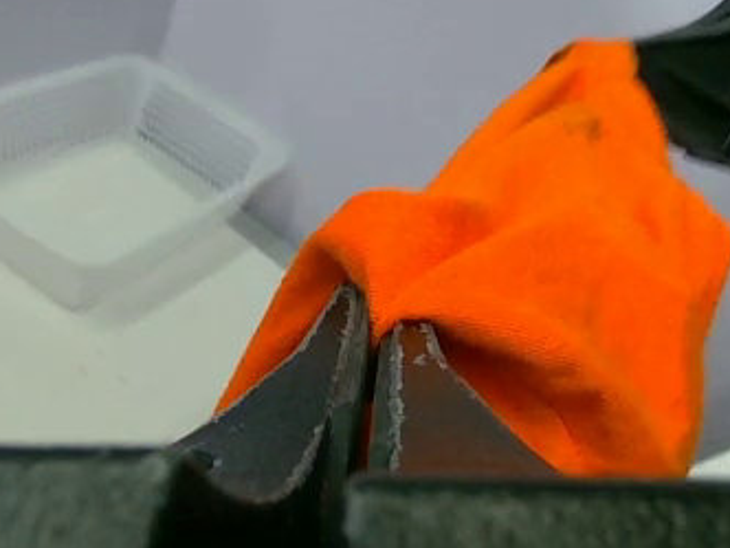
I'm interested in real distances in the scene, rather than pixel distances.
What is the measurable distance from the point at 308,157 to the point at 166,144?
0.193 meters

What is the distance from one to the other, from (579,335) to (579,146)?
0.035 metres

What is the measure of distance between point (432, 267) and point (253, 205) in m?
1.043

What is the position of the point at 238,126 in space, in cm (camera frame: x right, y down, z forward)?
(-15.7, -18.5, 107.6)

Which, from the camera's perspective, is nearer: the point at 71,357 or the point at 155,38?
the point at 71,357

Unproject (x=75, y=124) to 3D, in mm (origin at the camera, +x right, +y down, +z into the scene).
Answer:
(-354, -185, 1067)

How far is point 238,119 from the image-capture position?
1.079m

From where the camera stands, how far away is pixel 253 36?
3.470 feet

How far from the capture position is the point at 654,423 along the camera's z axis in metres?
0.128

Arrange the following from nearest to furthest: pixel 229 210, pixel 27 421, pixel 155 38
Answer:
1. pixel 27 421
2. pixel 229 210
3. pixel 155 38

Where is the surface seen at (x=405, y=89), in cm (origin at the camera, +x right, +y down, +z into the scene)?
(4.7, -21.2, 97.1)

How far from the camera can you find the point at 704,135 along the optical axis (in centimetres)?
39.8

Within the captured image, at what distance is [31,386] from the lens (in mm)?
807

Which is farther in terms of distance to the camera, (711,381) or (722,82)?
(711,381)

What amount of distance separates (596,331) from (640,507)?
0.318 ft

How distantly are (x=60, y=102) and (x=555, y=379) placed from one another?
3.274 ft

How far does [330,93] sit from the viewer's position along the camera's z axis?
1.028 m

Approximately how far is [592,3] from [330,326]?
0.780m

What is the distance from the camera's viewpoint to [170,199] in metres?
1.076

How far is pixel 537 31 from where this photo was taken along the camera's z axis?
859 millimetres

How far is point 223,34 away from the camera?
3.551ft

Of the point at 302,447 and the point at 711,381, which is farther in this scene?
the point at 711,381

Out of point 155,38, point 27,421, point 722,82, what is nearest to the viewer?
point 722,82
